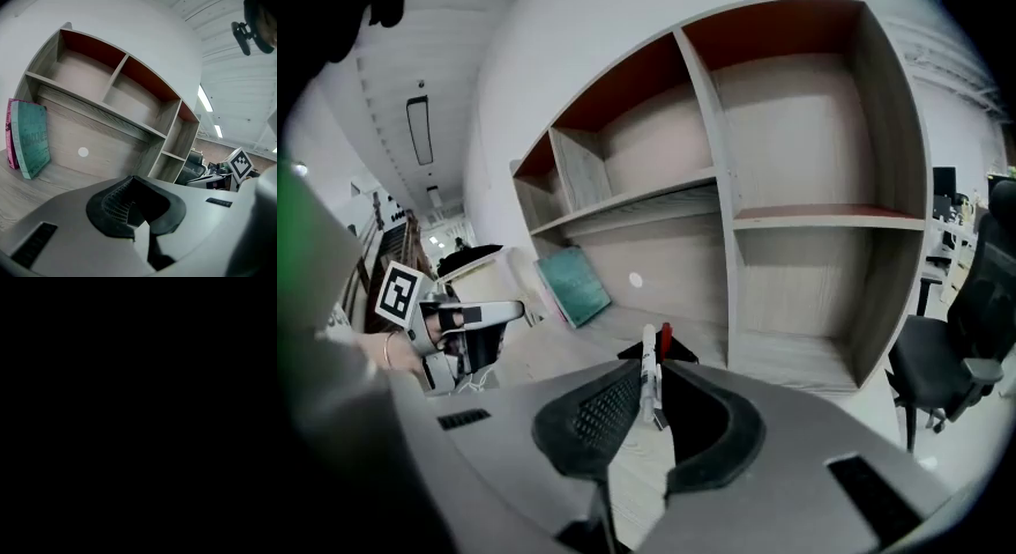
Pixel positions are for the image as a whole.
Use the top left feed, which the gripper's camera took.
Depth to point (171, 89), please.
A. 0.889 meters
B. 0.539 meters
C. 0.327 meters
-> C
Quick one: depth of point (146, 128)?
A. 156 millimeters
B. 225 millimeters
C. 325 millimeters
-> C
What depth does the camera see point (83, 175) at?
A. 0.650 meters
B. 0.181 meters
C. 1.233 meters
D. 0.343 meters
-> D
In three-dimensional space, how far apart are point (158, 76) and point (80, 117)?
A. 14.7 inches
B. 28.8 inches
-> A
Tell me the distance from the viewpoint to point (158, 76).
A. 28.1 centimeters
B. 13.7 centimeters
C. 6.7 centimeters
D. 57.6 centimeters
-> A
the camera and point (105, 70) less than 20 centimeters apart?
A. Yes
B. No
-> B
